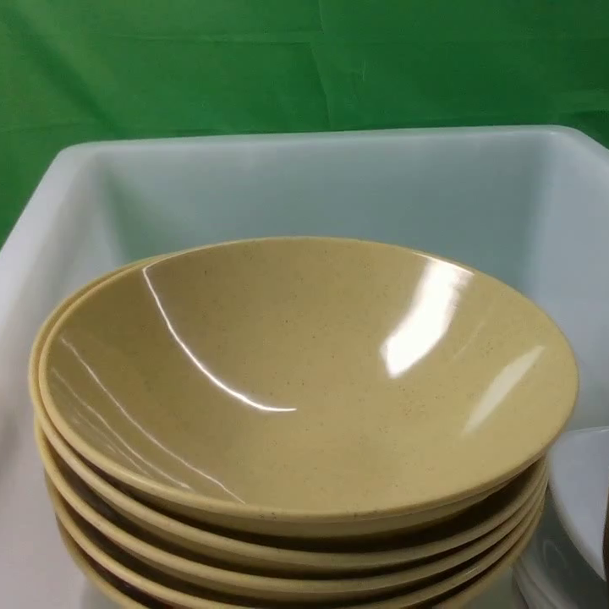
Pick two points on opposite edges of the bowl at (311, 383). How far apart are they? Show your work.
True span ≈ 20.5 cm
Opposite edges: (39, 387), (576, 387)
Span in the image = 576 − 39 = 537 px
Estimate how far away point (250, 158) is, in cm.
55.4
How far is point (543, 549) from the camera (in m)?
0.337
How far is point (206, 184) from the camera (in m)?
0.557
